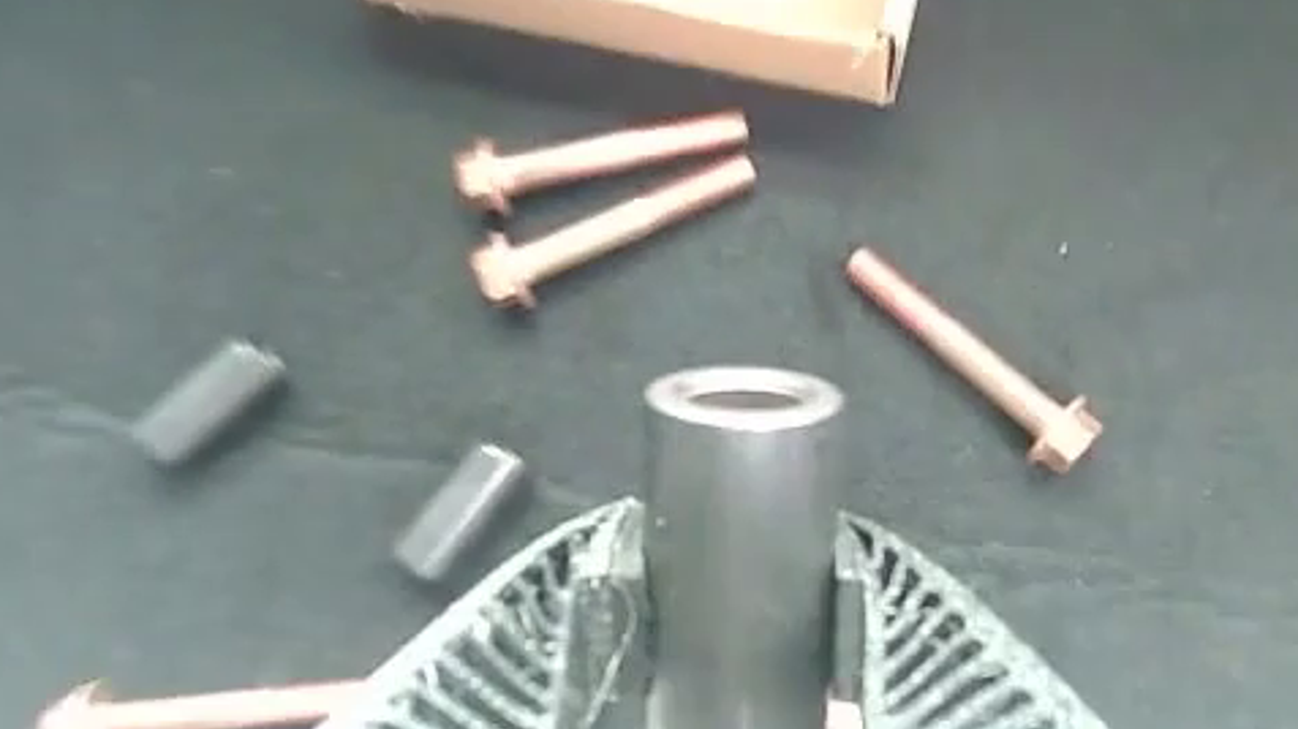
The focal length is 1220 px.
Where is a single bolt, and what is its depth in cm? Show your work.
Pixel: (970, 360)
Edges: (887, 261), (1082, 456)
Span in pixels = √((1082 - 887)² + (456 - 261)²) = 276 px
Real span ≈ 7.0 cm
Distance from the camera = focal length · real span / span in pixels = 1220 · 7.0 / 276 = 30.9 cm
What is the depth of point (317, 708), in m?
0.295
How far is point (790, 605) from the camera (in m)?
0.125
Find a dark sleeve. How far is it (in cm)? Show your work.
Pixel: (741, 567)
Edges: (649, 572), (832, 577)
Span in pixels = √((832 - 649)² + (577 - 572)²) = 183 px
Real span ≈ 1.9 cm
Distance from the camera = focal length · real span / span in pixels = 1220 · 1.9 / 183 = 12.7 cm
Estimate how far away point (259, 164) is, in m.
0.332
